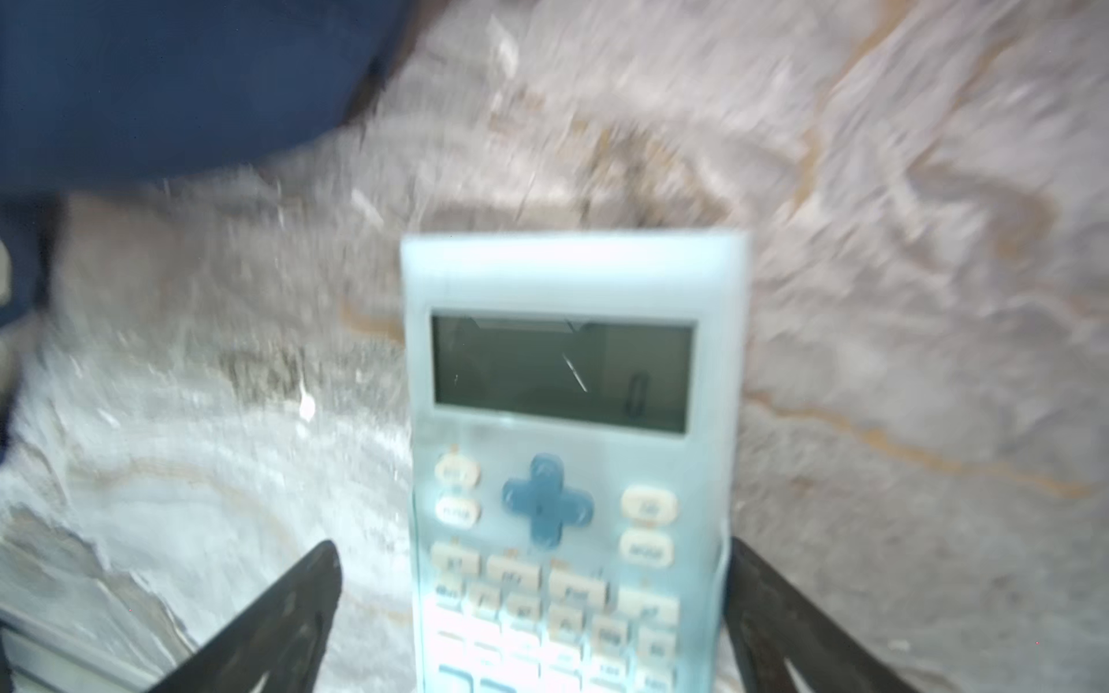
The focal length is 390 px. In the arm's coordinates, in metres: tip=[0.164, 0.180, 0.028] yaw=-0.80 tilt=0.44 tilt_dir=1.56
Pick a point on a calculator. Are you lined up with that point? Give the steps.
Calculator: pixel (570, 449)
Going straight down, the gripper lands at: (524, 560)
Offset right in the image ~ 0.011 m
Offset up in the image ~ 0.028 m
Image right, in the arm's axes = (cos(yaw), sin(yaw)) = (cos(-0.80), sin(-0.80)) = (0.697, -0.717)
Image up, in the arm's axes = (-sin(yaw), cos(yaw)) = (0.717, 0.697)
Move = offset right * image right + offset up * image up = 0.011 * (0.697, -0.717) + 0.028 * (0.717, 0.697) = (0.028, 0.012) m
Goal = tip + move = (0.164, 0.180) + (0.028, 0.012) = (0.192, 0.192) m
Distance to move = sqrt(0.028**2 + 0.012**2) = 0.030 m
Lined up (within 0.02 m)? 0.030 >= 0.02, so no
